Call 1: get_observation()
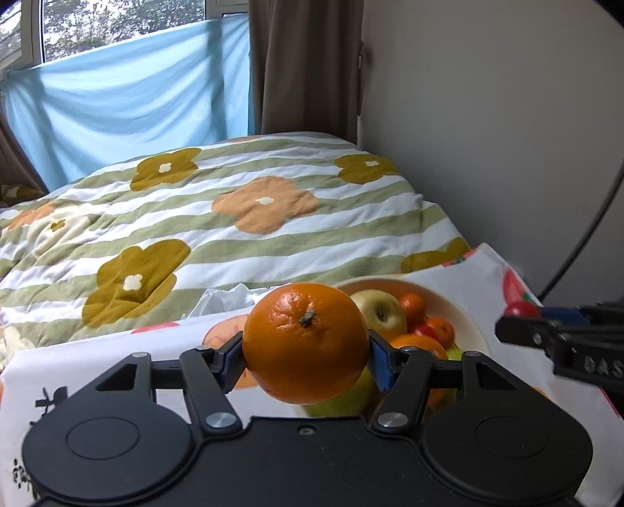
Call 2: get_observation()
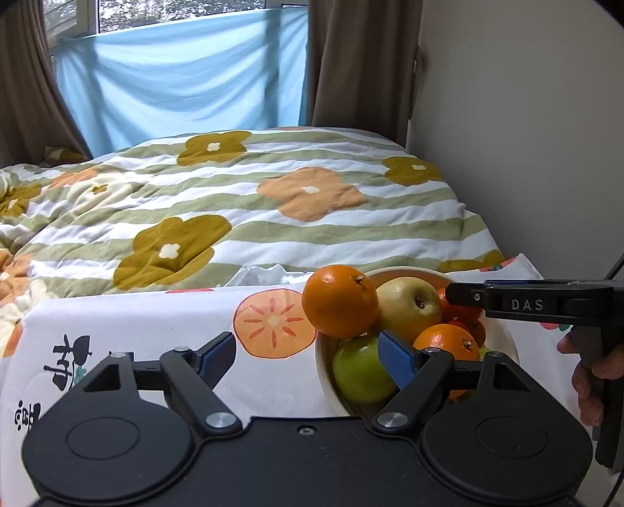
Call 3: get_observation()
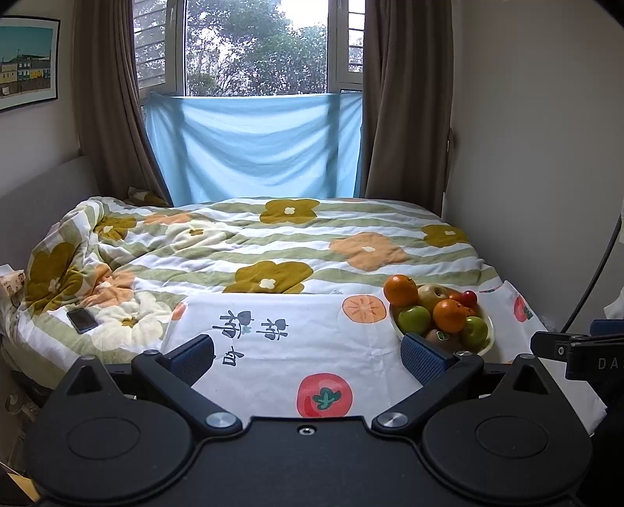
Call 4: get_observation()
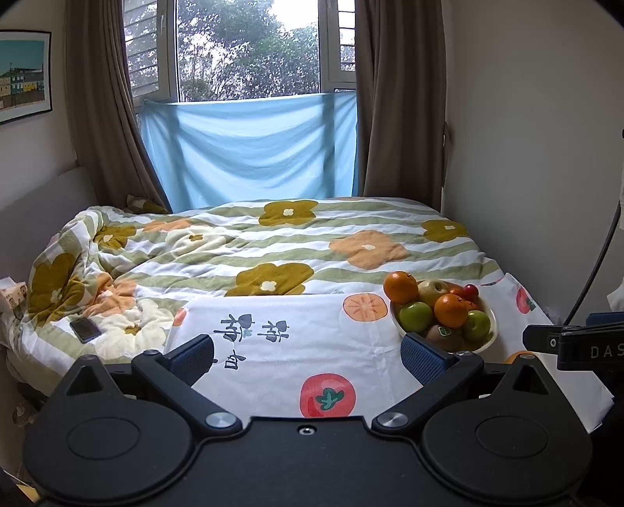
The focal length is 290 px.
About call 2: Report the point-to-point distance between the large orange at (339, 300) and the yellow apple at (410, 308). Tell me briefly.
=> They're about 6.1 cm apart.
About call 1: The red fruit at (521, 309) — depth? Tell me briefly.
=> It's roughly 15.3 cm from the lens.
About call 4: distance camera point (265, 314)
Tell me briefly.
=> It's 52.2 cm away.
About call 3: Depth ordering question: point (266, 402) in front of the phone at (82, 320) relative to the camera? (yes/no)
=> yes
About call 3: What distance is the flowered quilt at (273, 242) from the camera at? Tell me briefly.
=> I'd say 113.7 cm.
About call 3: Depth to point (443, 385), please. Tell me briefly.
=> 7.5 cm, roughly.
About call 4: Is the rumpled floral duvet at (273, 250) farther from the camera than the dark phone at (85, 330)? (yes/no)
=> yes
